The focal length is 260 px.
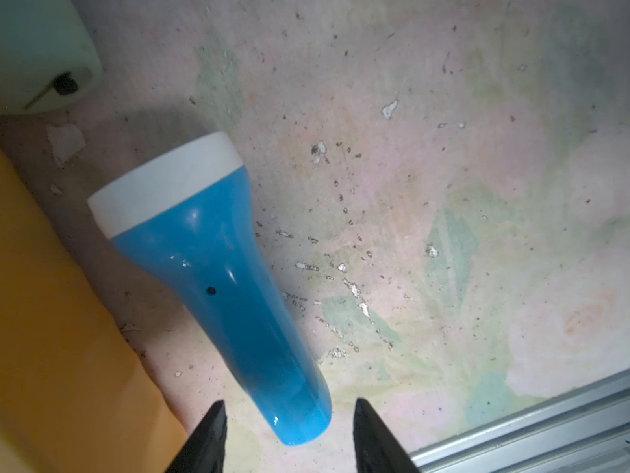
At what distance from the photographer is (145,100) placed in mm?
97

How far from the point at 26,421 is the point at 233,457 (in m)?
0.127

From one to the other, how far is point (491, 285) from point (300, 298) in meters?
0.097

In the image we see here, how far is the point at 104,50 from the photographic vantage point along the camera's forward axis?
0.091 meters

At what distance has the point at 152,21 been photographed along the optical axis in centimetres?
9.1

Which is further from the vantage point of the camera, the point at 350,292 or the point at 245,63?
the point at 350,292

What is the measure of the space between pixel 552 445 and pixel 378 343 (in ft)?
0.491

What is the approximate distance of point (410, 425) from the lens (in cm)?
16.2

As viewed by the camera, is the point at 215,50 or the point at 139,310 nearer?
the point at 215,50

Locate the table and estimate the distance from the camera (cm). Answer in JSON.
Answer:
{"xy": [452, 205], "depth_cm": 12.7}

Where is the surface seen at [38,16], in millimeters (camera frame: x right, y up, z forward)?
(-73, 55, 67)

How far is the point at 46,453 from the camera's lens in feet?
0.194

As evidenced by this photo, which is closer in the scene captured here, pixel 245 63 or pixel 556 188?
pixel 245 63

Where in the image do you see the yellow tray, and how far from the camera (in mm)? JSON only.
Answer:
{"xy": [1, 267], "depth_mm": 66}

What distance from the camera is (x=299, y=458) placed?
0.158m

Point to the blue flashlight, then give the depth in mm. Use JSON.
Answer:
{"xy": [218, 286], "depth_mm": 78}

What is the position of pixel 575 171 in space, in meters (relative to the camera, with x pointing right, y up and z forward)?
(0.114, 0.027, 0.131)

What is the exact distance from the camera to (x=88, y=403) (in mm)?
78

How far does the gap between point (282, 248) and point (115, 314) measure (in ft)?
0.279

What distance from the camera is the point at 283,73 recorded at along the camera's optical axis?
0.102 m
